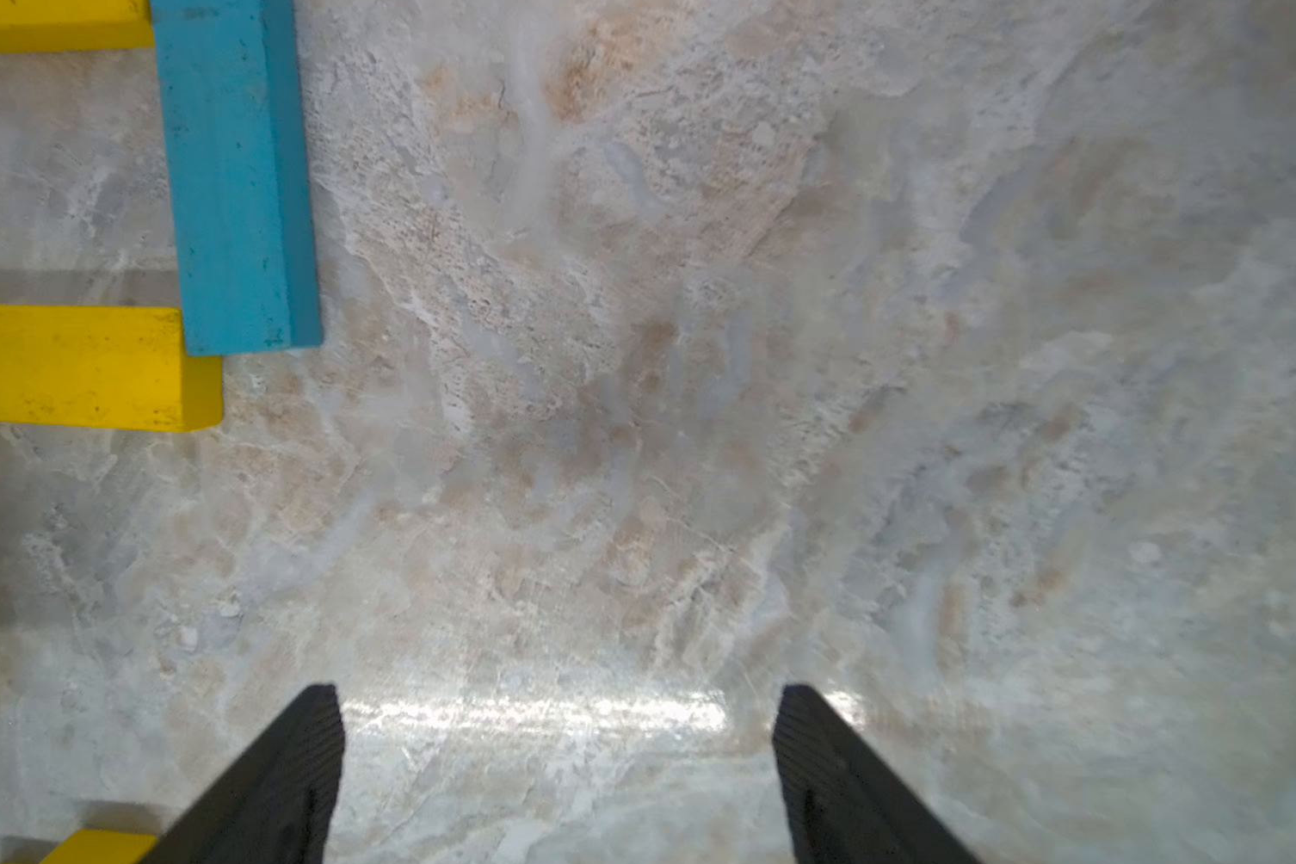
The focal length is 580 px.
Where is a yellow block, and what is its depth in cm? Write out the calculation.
Position in the image: (41, 366)
Edges: (54, 423), (58, 307)
Size in the image = √((58 - 54)² + (423 - 307)²) = 116 px
Actual size ≈ 2.9 cm
Depth = focal length · actual size / size in the image = 580 · 2.9 / 116 = 14.5 cm
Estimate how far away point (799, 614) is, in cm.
13.9
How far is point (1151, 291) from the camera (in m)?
0.122
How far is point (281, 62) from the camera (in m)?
0.142
